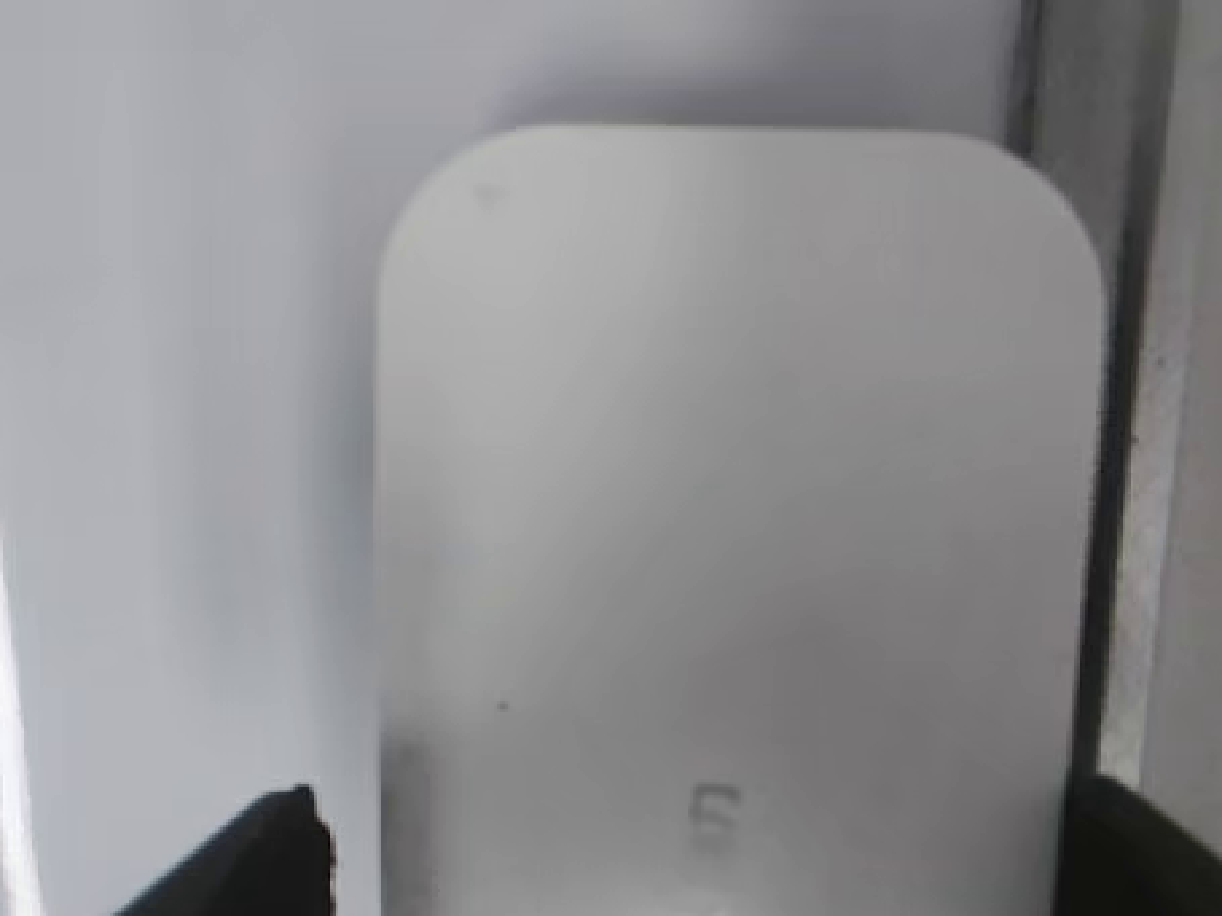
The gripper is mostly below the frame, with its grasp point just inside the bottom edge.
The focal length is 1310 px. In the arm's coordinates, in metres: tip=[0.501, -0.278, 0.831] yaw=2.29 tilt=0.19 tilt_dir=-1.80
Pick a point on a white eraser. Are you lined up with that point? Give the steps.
White eraser: pixel (731, 538)
Where the gripper would land: (680, 871)
Offset right in the image: about 0.004 m
Offset up in the image: about 0.032 m
Image right, in the arm's axes = (cos(yaw), sin(yaw)) = (cos(2.29), sin(2.29)) = (-0.659, 0.752)
Image up, in the arm's axes = (-sin(yaw), cos(yaw)) = (-0.752, -0.659)
Move = offset right * image right + offset up * image up = 0.004 * (-0.659, 0.752) + 0.032 * (-0.752, -0.659) = (-0.027, -0.018) m
Goal = tip + move = (0.501, -0.278) + (-0.027, -0.018) = (0.474, -0.296) m
Distance to move = sqrt((-0.027)^2 + (-0.018)^2) = 0.032 m
Lined up (within 0.02 m)? 0.032 >= 0.02, so no
